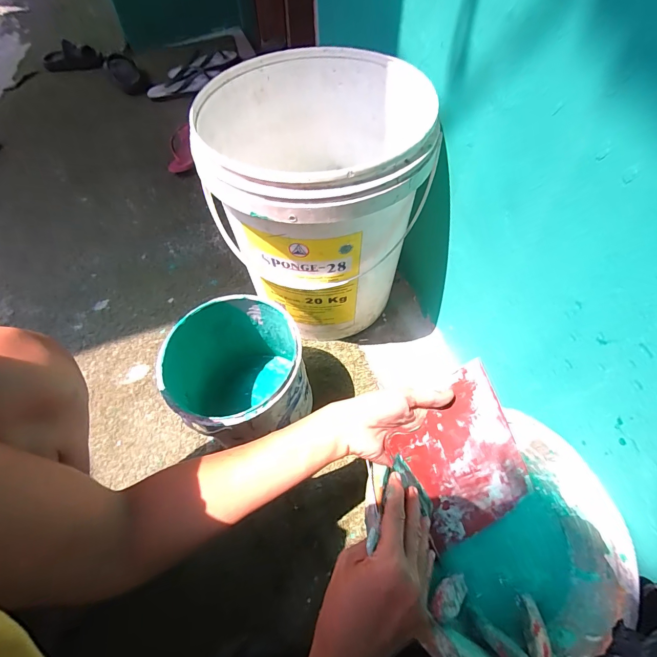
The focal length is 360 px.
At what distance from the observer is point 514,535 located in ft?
1.419

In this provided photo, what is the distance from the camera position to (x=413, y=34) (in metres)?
0.459

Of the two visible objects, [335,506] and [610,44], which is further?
[335,506]

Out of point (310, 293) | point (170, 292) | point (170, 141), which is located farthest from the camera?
point (170, 141)

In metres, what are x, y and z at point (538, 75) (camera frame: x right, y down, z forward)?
(0.186, -0.225, 0.312)

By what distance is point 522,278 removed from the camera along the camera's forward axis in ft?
1.372

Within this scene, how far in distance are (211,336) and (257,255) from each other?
0.501ft

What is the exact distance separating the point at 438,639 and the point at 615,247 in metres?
0.370

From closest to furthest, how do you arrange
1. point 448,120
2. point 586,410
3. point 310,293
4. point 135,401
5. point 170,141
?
point 586,410 < point 448,120 < point 310,293 < point 135,401 < point 170,141

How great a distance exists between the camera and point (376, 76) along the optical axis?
514mm

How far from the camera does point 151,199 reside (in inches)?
36.70

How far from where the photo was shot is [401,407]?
369 mm

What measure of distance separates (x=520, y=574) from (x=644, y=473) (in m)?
0.170

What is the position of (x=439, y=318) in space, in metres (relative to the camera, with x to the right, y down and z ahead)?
(0.199, -0.020, 0.658)

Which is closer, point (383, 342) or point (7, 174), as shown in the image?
point (383, 342)

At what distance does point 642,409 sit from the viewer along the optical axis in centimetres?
32.8

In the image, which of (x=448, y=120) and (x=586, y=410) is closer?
(x=586, y=410)

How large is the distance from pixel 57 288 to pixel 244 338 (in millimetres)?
531

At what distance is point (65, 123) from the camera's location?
118.3 cm

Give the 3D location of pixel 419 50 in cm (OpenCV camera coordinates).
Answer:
(11.8, -36.5, 45.7)

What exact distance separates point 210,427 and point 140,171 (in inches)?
35.44

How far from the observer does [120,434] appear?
614 millimetres

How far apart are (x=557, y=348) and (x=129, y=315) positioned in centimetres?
73.7
